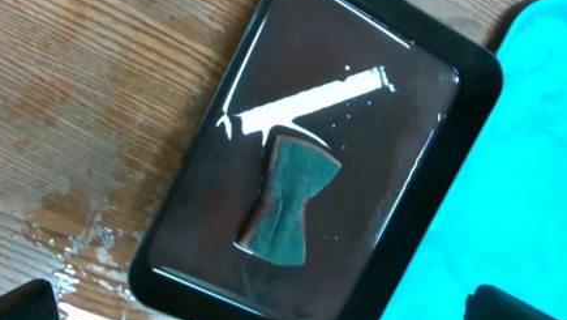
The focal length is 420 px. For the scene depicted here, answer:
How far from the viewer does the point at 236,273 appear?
34.0cm

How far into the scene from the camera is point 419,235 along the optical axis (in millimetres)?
328

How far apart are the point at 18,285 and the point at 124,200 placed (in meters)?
0.102

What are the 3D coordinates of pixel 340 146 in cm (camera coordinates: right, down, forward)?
(4.5, -1.0, 34.1)

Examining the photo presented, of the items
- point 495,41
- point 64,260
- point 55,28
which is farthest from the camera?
point 495,41

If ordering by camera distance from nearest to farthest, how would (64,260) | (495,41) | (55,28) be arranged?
(55,28)
(64,260)
(495,41)

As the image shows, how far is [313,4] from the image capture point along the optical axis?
0.318 metres

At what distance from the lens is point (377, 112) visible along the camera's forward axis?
34.2 cm

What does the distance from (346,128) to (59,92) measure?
0.216 metres

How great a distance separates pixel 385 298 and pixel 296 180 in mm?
117

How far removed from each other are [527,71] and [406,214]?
0.523ft

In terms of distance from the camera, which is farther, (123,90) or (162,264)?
(162,264)

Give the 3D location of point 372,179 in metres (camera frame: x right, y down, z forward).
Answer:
(0.072, 0.016, 0.350)

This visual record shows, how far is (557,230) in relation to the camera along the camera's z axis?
39.2 centimetres

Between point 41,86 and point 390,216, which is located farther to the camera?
point 390,216

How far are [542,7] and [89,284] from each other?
0.422m

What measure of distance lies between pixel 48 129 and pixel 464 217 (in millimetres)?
342

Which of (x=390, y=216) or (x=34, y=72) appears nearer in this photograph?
(x=34, y=72)

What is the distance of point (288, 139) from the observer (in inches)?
12.07

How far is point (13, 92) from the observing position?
289mm

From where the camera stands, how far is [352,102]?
33.7 centimetres

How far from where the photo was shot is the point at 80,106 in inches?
11.77

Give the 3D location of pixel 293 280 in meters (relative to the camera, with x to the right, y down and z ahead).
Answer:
(0.008, 0.098, 0.350)
